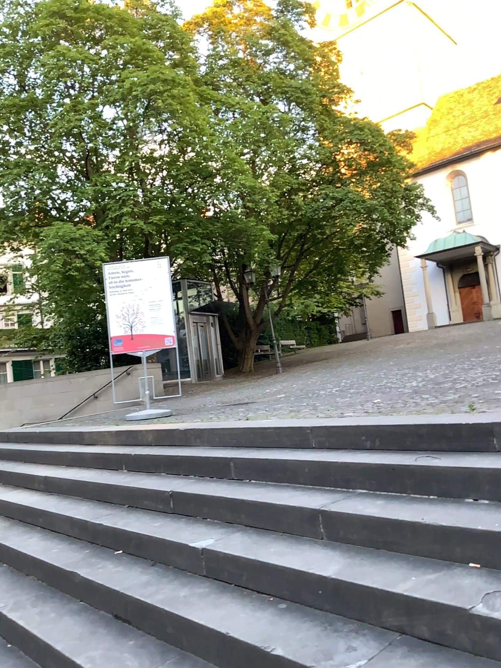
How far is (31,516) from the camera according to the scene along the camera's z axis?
171 inches

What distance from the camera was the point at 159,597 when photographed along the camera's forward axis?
8.48 ft

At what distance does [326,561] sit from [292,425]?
5.03 ft

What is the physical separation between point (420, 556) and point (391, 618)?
34 cm

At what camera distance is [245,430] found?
4.17 metres

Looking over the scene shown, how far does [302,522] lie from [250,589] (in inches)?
15.8

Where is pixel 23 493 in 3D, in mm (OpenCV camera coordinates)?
(-1915, 1411, 4703)

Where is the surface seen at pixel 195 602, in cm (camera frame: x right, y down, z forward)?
(-24, 122, 245)

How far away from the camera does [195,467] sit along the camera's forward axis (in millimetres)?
4051

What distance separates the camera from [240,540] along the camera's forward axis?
2.79m

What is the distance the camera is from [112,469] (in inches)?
186

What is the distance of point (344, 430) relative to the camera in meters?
3.38

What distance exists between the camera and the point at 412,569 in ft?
6.95

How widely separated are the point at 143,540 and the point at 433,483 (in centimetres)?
169

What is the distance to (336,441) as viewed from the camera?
341 centimetres

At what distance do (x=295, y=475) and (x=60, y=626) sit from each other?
4.78 feet

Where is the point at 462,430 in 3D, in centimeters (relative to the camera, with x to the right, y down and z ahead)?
(106, 52, 276)
